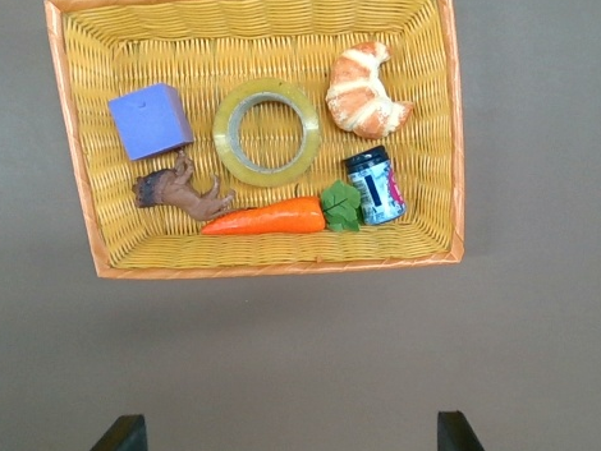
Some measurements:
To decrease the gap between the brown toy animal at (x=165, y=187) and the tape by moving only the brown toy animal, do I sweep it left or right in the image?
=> right
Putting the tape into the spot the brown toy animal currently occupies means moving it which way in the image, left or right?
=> left
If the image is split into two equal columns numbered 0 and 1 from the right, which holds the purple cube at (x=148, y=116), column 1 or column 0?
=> column 1
